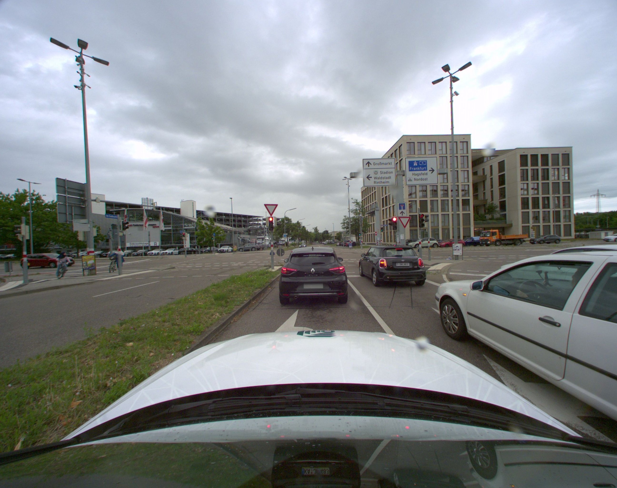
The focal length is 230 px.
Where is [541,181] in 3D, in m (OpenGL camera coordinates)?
(56.92, 14.89, -57.43)

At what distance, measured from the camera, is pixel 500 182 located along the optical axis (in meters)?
62.8

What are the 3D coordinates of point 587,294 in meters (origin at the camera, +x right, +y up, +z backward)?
(2.53, -0.47, -2.13)

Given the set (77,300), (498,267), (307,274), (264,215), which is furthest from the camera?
(264,215)

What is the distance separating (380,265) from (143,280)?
36.1 ft

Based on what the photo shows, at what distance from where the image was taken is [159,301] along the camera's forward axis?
21.0 ft

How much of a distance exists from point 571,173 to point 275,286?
8466 centimetres

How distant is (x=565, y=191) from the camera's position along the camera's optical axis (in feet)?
190

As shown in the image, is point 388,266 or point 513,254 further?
point 513,254

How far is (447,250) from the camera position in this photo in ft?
91.3

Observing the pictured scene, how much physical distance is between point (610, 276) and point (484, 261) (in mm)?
16996

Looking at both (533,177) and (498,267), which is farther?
(533,177)

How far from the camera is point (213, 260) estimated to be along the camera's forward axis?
79.8ft

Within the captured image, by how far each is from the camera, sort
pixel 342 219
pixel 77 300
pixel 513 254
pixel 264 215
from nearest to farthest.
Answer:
1. pixel 77 300
2. pixel 264 215
3. pixel 513 254
4. pixel 342 219

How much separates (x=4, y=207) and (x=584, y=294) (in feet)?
212

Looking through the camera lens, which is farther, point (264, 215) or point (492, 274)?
point (264, 215)

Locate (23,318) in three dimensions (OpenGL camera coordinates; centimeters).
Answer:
(-662, -170, -528)

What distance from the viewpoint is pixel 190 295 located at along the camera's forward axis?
710 cm

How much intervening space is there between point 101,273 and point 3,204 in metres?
42.5

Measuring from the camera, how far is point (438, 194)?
56.3 metres

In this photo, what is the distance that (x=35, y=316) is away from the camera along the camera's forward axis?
5469 mm

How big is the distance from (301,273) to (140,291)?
6341 millimetres

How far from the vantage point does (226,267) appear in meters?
16.6
